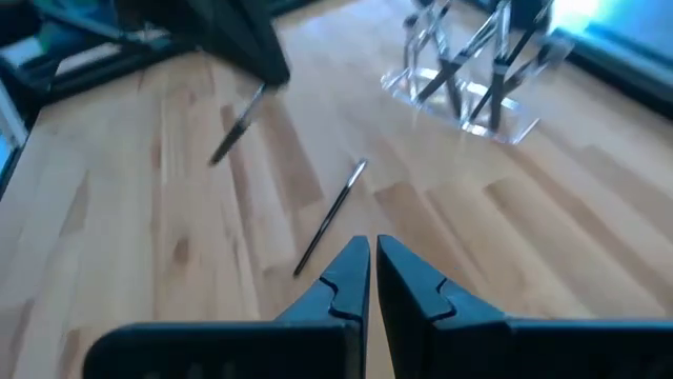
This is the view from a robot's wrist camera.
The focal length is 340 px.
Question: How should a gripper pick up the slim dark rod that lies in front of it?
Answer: Close the fingers gently across its narrow width, near the middle, and lift it straight up.

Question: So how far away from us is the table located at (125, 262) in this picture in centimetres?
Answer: roughly 34.1 cm

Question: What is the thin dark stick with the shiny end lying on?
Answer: The wooden tabletop

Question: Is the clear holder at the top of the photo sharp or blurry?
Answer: Blurry

